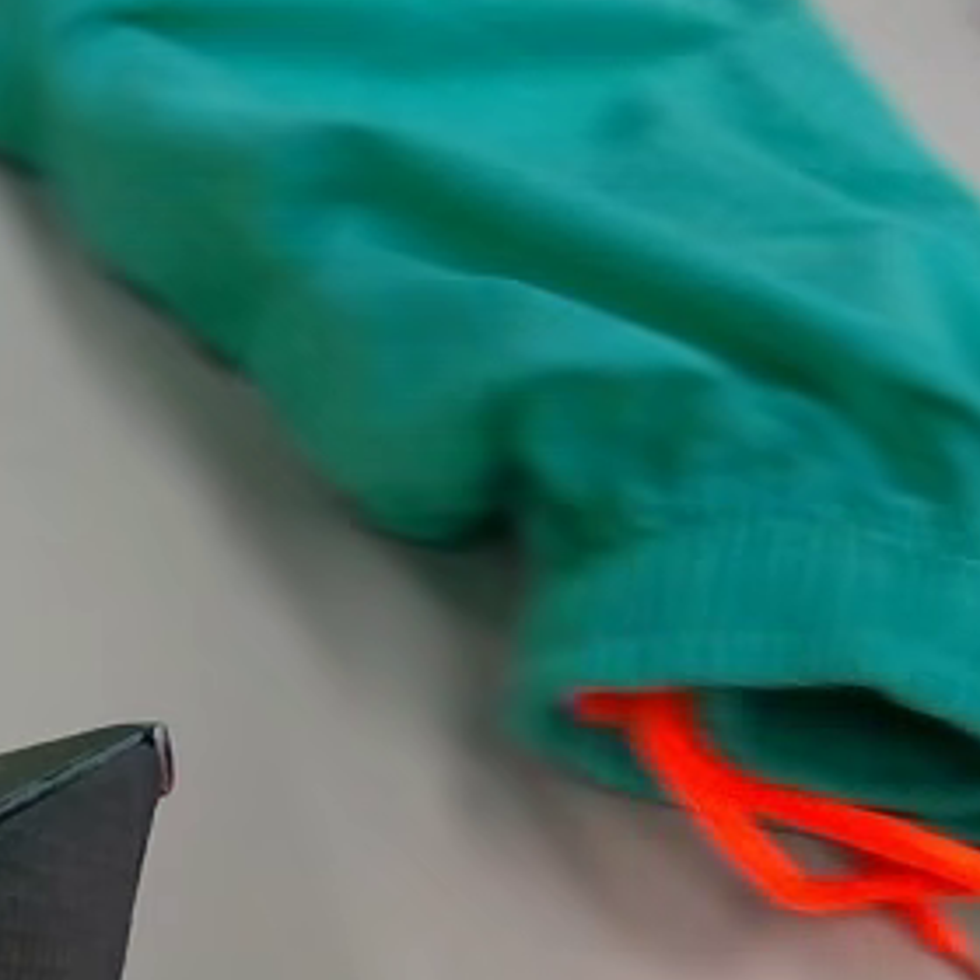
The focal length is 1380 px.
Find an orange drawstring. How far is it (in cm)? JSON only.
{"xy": [911, 866], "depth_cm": 21.4}
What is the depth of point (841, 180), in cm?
33.2
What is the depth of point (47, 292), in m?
0.295
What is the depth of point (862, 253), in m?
0.242
